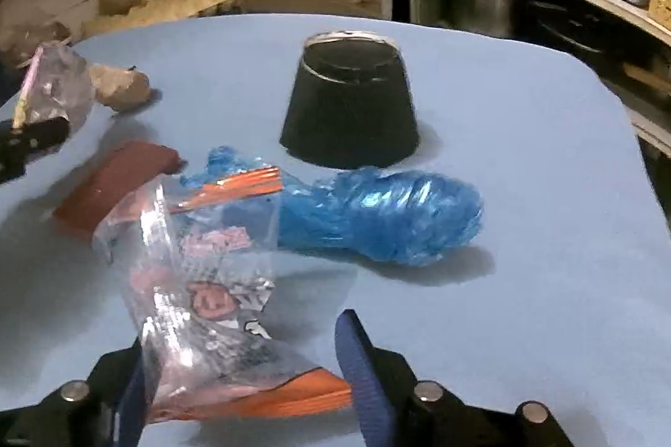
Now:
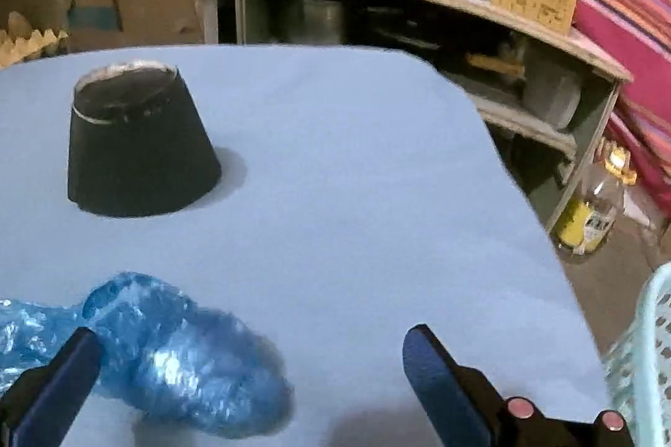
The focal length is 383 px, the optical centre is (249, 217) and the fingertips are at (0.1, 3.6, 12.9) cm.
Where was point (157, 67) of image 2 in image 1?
[374, 39]
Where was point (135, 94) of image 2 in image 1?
[364, 60]
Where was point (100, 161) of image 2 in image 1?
[322, 115]
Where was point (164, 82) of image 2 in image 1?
[387, 54]
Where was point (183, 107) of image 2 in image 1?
[398, 79]
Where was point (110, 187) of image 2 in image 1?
[324, 140]
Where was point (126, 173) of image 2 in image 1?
[345, 128]
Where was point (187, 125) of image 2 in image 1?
[400, 95]
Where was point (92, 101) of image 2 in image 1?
[324, 60]
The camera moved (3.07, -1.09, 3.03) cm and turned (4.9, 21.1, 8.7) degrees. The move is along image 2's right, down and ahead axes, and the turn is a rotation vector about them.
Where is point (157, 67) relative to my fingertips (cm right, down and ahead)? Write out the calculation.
Match in image 1: (374, 39)
Lens distortion: too large to triangulate
Estimated depth ≈ 18.8 cm
Right of the camera ≈ -4.9 cm
Down from the camera ≈ -8.0 cm
From the fingertips = (right, down, depth) - fingertips = (-4.9, -8.0, 18.8) - (0.1, 3.6, 12.9) = (-5.0, -11.6, 5.9) cm
Is that point where the fingertips would close? no
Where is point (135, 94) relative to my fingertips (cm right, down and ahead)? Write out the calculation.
Match in image 1: (364, 60)
Lens distortion: too large to triangulate
Estimated depth ≈ 17.3 cm
Right of the camera ≈ -5.6 cm
Down from the camera ≈ -6.0 cm
From the fingertips = (right, down, depth) - fingertips = (-5.6, -6.0, 17.3) - (0.1, 3.6, 12.9) = (-5.7, -9.6, 4.4) cm
Is that point where the fingertips would close? no
